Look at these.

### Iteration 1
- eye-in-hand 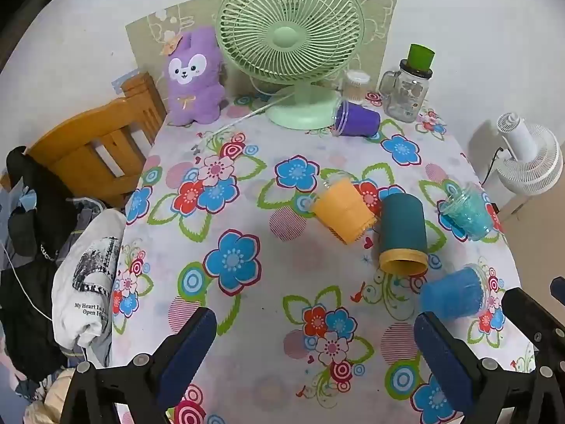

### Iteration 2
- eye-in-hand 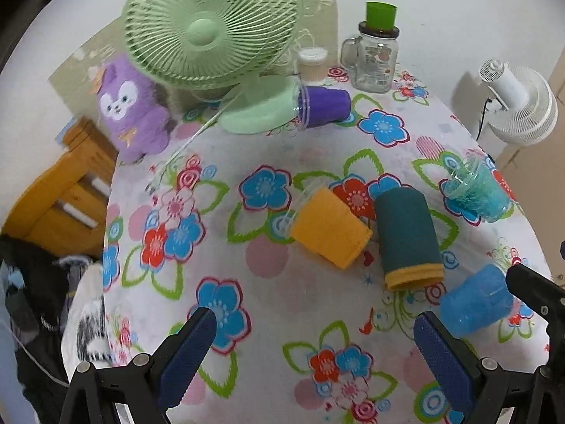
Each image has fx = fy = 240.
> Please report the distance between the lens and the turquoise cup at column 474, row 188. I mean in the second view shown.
24.5cm
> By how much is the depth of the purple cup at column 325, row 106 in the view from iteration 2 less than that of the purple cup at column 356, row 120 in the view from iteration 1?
7.5cm
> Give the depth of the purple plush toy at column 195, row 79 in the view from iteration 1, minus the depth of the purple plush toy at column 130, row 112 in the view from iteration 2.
7.7cm
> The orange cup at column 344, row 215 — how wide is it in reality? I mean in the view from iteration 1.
7.2cm
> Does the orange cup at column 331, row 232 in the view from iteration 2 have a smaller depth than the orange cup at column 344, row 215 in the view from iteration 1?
yep
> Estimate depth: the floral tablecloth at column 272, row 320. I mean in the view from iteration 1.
29.1cm
